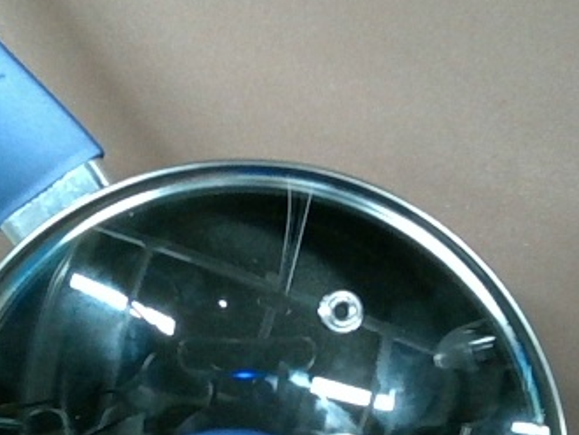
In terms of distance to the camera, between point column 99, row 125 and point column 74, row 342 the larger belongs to point column 99, row 125.
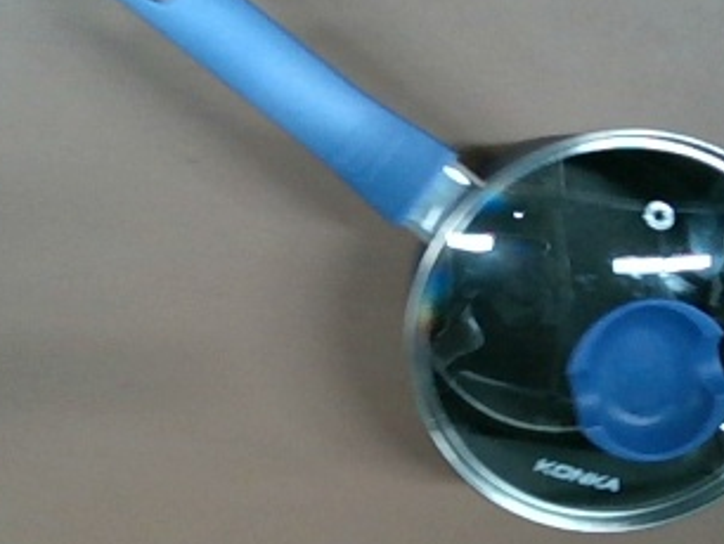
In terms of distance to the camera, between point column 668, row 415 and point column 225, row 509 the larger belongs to point column 225, row 509.
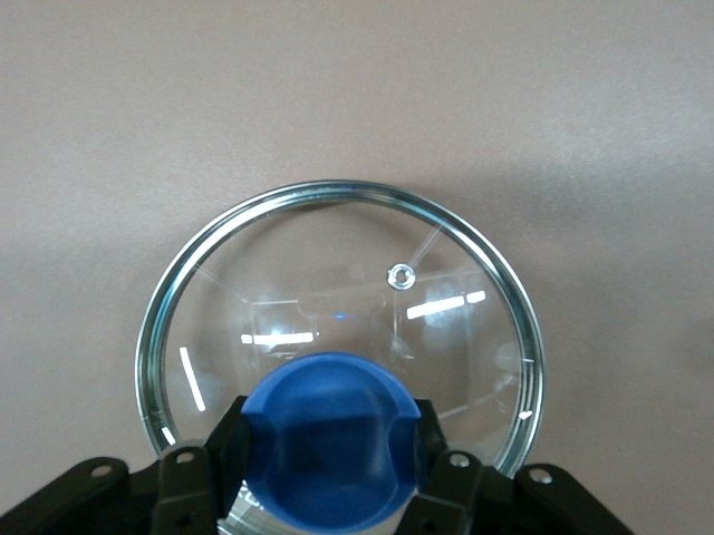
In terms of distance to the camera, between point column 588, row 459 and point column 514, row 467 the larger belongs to point column 588, row 459.
